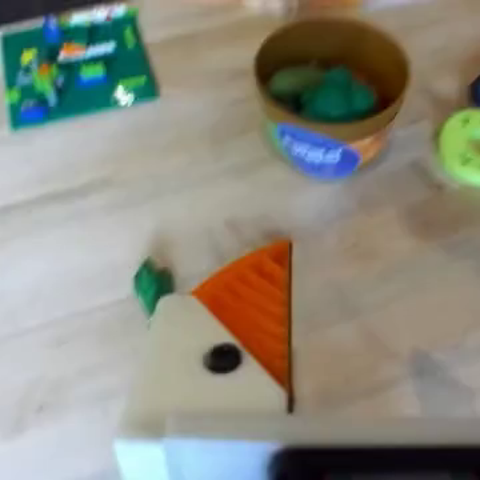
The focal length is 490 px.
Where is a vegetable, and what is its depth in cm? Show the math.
Pixel: (151, 283)
Endpoints: (138, 298), (166, 267)
Apparent span = √((166 − 138)² + (298 − 267)²) = 42 px
Actual span ≈ 3.7 cm
Depth = focal length × actual span ÷ apparent span = 490 × 3.7 ÷ 42 = 43.2 cm
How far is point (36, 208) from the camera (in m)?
0.489
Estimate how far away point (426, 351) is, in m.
0.413
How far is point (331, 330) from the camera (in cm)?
42.4
